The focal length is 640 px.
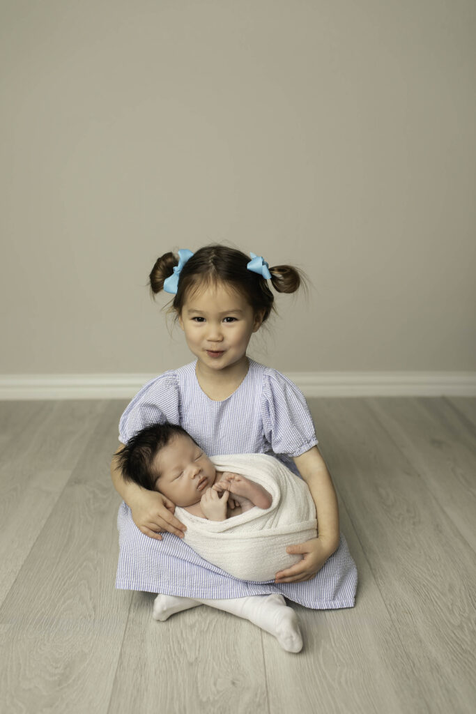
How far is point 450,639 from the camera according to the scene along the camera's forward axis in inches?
45.1

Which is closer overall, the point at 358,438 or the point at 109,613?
the point at 109,613

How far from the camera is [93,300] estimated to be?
247cm

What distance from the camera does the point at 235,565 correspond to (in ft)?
3.85

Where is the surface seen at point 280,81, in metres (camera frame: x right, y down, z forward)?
(0.15, -0.99, 2.29)

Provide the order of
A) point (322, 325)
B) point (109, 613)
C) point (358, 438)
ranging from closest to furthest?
point (109, 613)
point (358, 438)
point (322, 325)

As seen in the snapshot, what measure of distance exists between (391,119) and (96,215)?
1.14 metres

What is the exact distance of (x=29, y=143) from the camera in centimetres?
232

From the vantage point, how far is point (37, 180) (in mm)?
2354

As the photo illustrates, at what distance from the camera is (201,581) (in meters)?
1.21

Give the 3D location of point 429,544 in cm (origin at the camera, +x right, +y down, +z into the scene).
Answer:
(44, 43, 147)

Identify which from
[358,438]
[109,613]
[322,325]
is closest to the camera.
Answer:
[109,613]

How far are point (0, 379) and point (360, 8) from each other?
6.33 feet

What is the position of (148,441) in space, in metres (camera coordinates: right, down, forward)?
(-0.18, 0.17, 1.27)

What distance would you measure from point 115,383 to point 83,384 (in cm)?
12

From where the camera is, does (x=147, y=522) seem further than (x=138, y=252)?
No

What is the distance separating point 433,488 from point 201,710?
39.1 inches

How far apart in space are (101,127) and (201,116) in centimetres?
37

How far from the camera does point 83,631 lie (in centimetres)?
117

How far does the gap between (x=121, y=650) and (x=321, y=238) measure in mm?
1710

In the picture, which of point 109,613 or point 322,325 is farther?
point 322,325

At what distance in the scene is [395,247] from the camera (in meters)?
2.45

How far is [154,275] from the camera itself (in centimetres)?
137
